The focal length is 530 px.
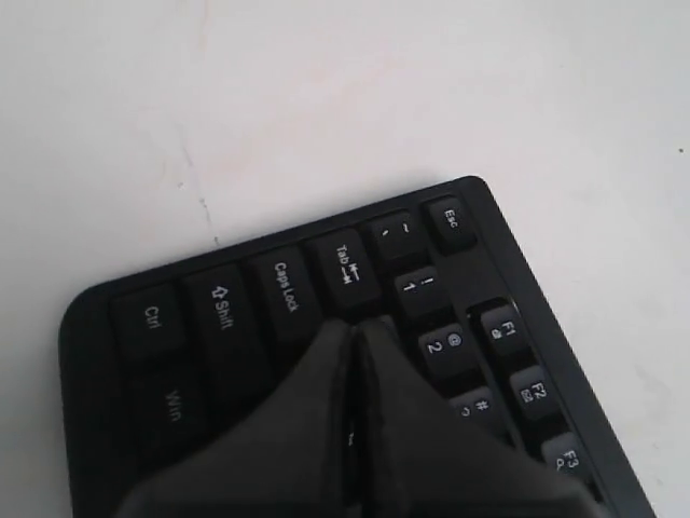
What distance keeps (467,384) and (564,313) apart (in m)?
0.059

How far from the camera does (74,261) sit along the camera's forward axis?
0.169 metres

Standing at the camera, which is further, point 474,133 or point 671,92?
point 671,92

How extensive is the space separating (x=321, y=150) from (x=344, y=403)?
126 millimetres

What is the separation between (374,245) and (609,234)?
0.101 metres

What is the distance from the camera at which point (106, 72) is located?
198 millimetres

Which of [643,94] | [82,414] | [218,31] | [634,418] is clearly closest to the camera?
[82,414]

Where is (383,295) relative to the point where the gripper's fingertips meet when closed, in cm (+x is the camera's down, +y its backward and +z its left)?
(-1.6, -3.9, -1.0)

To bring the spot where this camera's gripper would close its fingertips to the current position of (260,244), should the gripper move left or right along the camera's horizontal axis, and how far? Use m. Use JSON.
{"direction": "left", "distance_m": 0.027}

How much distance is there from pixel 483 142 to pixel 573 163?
0.123ft

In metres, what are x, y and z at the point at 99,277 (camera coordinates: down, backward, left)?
(0.013, -0.168, 0.077)

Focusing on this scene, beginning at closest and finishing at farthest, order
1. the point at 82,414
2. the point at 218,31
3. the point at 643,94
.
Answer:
the point at 82,414 → the point at 218,31 → the point at 643,94

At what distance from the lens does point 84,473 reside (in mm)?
136

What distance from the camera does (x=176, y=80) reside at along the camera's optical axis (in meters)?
0.201

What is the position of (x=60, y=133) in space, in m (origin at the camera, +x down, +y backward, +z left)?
(-0.036, -0.185, 0.098)

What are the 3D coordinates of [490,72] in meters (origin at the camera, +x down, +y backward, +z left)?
(-0.069, -0.226, -0.062)

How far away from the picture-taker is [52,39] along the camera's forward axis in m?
0.200

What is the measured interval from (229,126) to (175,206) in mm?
37

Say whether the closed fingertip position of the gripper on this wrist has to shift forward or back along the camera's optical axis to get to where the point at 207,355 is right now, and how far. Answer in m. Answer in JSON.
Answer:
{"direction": "forward", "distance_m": 0.026}

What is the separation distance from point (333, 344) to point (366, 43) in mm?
158

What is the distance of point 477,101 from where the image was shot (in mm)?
219

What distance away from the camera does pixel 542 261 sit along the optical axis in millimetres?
196

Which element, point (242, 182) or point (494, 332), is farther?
point (242, 182)

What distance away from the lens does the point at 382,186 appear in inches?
7.75

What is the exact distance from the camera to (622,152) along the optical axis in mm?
221

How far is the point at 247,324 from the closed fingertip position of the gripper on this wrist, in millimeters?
43

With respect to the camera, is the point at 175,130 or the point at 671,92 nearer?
the point at 175,130
